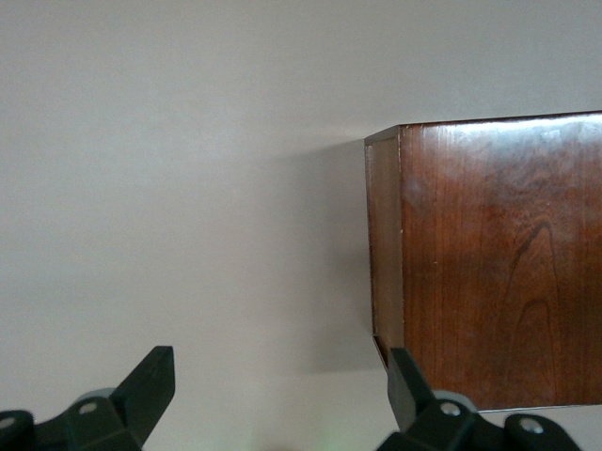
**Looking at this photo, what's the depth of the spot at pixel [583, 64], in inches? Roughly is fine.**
roughly 22 inches

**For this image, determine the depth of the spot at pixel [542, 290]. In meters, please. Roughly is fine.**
roughly 0.41 meters

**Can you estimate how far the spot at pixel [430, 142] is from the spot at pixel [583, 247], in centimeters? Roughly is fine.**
roughly 21 centimeters

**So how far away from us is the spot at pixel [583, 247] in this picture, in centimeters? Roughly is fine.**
roughly 40 centimeters

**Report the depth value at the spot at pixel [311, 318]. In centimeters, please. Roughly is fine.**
roughly 64 centimeters

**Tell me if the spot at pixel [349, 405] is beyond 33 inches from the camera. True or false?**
false

